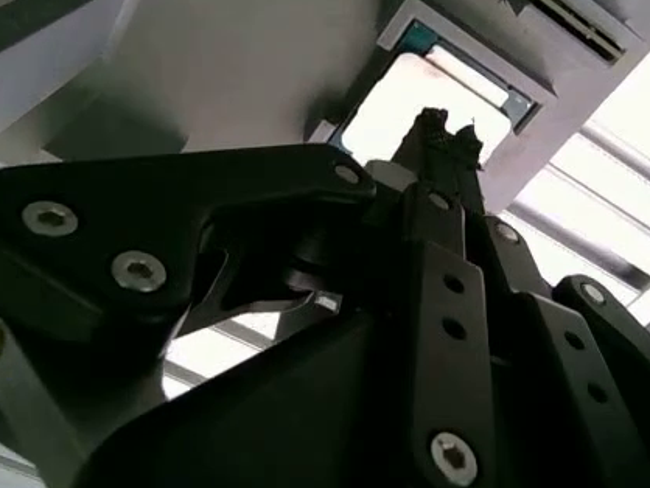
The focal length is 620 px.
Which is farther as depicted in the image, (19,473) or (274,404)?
(19,473)

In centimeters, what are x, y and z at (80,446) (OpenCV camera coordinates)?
(-2.5, 2.1, 6.7)

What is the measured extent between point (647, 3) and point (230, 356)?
0.719 feet

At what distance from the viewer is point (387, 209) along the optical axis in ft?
0.399

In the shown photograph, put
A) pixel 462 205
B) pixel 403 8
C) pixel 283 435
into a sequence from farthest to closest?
1. pixel 403 8
2. pixel 462 205
3. pixel 283 435

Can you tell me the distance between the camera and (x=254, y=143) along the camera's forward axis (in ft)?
0.709

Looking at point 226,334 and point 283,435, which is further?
point 226,334

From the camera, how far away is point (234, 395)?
0.069m

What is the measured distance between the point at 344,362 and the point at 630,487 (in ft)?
0.119

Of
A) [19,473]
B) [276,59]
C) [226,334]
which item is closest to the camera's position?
[276,59]

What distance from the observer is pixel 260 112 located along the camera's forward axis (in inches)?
8.23

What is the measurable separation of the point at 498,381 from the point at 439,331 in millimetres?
16

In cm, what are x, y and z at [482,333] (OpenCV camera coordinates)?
(2.2, 1.2, 8.5)

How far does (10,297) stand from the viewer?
75 millimetres

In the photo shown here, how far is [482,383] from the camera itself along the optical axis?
76 mm

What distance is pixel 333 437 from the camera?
7.0 centimetres

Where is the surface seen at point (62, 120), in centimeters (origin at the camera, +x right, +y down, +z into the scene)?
(-9.0, -4.3, 22.0)

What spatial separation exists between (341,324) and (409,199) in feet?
0.128

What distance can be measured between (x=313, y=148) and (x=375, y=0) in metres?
0.087

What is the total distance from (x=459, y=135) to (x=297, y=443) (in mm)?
110

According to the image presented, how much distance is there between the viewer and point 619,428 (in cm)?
7.8

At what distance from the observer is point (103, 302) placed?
0.071 meters

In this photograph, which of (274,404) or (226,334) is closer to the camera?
(274,404)
